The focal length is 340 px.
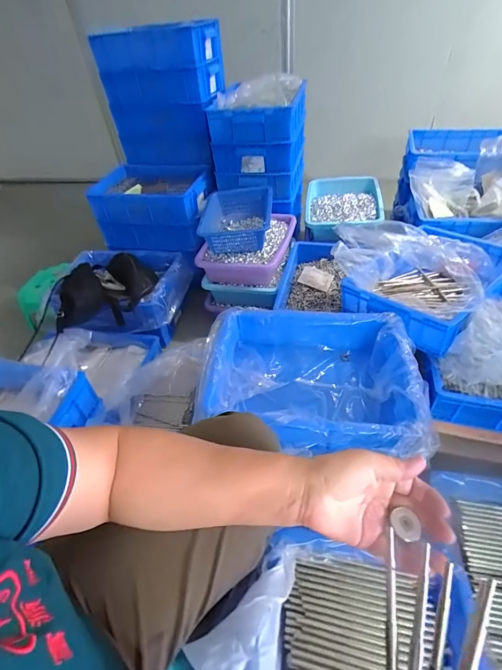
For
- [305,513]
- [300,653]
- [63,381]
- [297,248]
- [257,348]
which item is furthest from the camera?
[297,248]

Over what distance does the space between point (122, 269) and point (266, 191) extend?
601 mm

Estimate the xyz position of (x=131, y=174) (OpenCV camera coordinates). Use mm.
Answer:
(-544, -729, 1532)

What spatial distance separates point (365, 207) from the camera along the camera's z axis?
1290 mm

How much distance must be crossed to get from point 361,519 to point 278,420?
29.9 centimetres

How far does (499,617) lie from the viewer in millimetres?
622

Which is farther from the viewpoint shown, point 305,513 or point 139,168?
point 139,168

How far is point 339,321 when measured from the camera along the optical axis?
2.660 feet

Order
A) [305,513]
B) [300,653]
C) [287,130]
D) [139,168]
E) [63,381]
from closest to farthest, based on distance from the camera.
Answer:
1. [305,513]
2. [300,653]
3. [63,381]
4. [287,130]
5. [139,168]

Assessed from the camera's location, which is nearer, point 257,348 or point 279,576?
point 279,576

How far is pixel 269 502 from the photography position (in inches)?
12.39

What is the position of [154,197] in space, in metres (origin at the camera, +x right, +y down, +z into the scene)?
(-0.341, -0.482, 1.188)

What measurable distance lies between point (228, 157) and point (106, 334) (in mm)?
761

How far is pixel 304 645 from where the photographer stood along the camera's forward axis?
1.722 ft

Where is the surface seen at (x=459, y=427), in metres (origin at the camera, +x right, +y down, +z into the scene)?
(0.502, 0.222, 0.812)

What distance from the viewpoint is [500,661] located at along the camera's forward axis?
1.882ft

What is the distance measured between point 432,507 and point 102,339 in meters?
1.100

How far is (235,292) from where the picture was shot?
1174mm

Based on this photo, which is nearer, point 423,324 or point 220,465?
point 220,465

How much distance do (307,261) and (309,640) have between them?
1057mm

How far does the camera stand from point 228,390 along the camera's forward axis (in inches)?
30.82

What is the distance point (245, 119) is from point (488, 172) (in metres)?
0.857

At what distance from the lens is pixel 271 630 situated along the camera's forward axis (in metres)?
0.497
